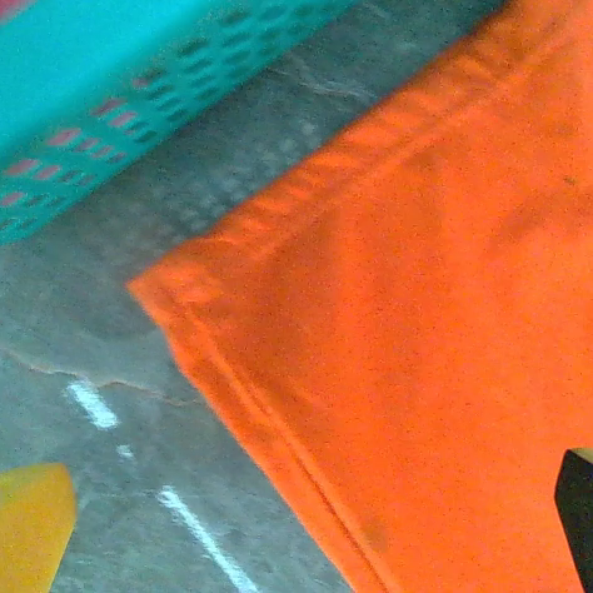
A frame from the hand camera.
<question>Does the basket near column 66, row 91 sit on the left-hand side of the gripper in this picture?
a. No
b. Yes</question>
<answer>b</answer>
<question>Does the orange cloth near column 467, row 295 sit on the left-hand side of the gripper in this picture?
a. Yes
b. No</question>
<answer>b</answer>
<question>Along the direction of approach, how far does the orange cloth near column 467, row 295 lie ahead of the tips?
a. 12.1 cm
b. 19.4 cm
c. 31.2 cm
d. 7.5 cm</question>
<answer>d</answer>
